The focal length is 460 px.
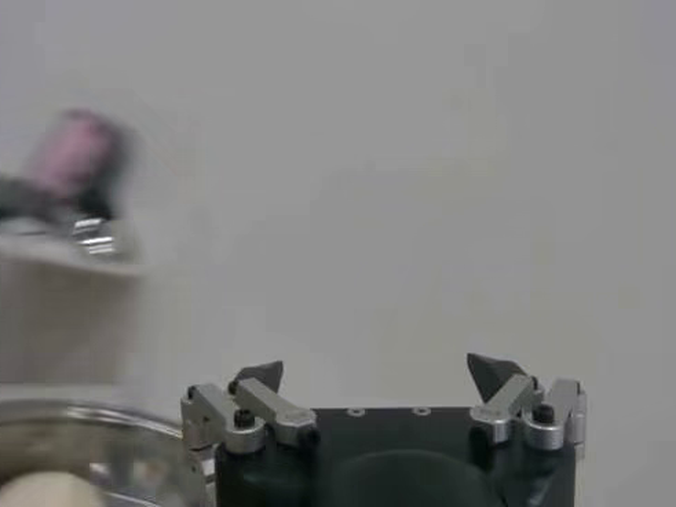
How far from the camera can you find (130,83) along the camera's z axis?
1.20 meters

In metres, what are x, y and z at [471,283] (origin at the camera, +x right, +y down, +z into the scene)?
(0.172, 0.038, 0.575)

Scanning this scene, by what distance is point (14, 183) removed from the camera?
118.9cm

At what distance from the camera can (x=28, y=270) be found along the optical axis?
1221mm

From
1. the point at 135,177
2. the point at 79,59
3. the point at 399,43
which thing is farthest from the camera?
the point at 79,59

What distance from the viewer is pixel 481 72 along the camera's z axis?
0.67 metres

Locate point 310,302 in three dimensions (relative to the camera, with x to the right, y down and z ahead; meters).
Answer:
(-0.042, 0.076, 0.703)

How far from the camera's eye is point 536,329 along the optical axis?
53.1cm

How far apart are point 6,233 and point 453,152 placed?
0.75 metres

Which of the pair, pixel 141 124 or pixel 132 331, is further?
pixel 141 124

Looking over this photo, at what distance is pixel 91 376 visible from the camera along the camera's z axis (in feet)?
3.14

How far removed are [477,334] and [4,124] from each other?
145.3 centimetres

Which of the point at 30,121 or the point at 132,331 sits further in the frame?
the point at 30,121

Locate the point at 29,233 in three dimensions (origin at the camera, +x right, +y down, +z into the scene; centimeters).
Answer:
(-56.0, -3.6, 84.3)

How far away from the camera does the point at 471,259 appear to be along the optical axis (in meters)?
0.58

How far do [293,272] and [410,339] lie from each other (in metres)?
0.23

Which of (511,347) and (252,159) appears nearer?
(511,347)

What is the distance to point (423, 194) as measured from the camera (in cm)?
65.1

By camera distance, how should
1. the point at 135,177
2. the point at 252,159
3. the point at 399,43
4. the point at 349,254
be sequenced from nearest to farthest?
the point at 349,254, the point at 399,43, the point at 252,159, the point at 135,177

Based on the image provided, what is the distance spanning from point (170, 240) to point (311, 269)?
0.37 m

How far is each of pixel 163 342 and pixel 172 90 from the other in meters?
0.60

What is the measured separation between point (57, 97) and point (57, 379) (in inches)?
31.03

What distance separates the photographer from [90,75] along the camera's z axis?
129.5 cm
